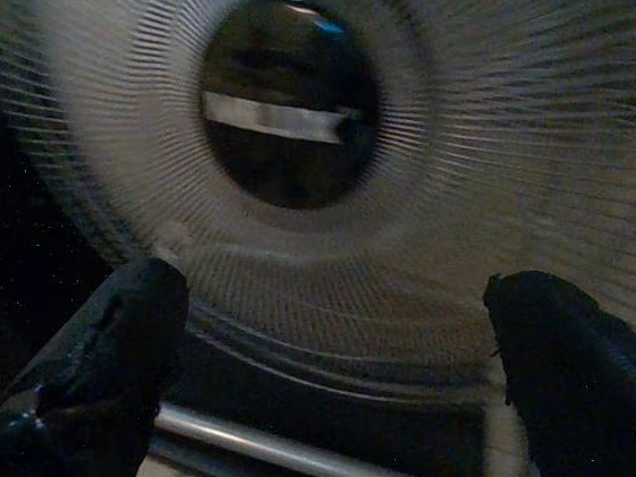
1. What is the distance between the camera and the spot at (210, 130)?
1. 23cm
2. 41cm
1.
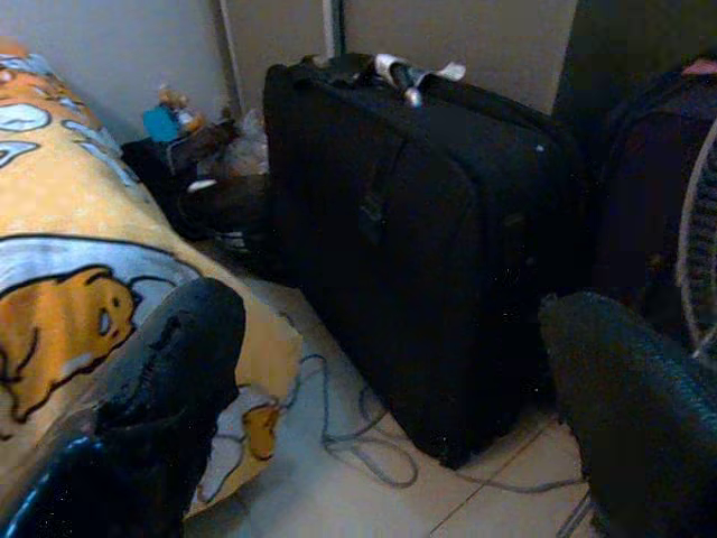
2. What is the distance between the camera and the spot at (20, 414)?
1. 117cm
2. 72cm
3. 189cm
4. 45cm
4.
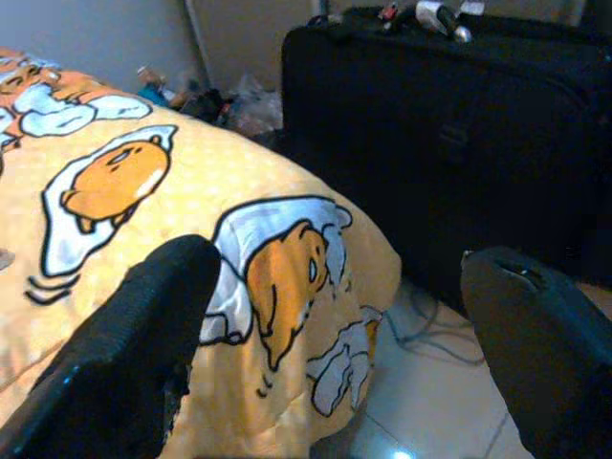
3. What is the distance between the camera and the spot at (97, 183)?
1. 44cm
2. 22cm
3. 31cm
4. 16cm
1.
